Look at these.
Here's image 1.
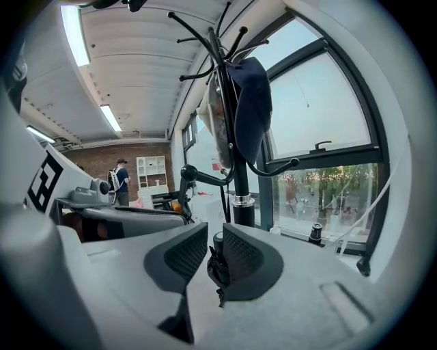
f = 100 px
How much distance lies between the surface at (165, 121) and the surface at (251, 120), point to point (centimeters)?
approx. 347.0 cm
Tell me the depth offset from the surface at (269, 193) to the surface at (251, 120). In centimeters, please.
approx. -72.1 cm
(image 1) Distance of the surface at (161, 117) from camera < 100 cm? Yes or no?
no
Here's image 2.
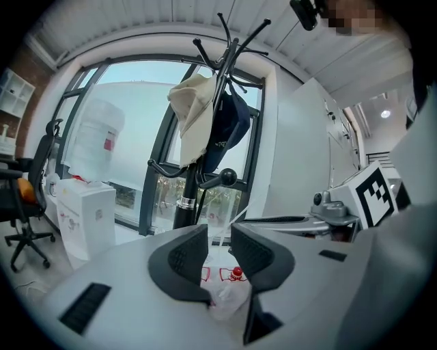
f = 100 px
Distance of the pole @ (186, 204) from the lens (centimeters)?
approx. 21.4 cm
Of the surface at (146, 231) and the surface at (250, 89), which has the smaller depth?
the surface at (146, 231)
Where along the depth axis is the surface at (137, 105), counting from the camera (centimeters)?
approx. 82.3 cm
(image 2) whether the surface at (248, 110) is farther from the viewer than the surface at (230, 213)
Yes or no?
no
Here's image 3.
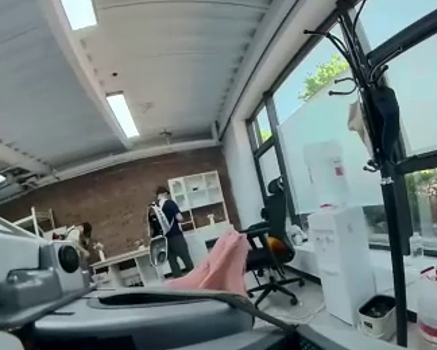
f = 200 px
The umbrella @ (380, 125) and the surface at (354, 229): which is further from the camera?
the surface at (354, 229)
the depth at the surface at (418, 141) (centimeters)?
approx. 89.4 cm
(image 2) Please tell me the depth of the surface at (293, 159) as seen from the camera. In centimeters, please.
approx. 54.5 cm
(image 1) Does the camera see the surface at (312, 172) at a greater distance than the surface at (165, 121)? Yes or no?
no
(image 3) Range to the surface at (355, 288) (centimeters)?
approx. 92.4 cm
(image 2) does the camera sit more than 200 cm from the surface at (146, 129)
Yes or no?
no
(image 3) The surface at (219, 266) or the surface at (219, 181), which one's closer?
the surface at (219, 266)
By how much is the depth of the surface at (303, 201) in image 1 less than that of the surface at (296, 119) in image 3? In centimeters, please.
168.2 cm
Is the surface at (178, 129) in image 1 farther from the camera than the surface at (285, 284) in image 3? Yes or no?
yes
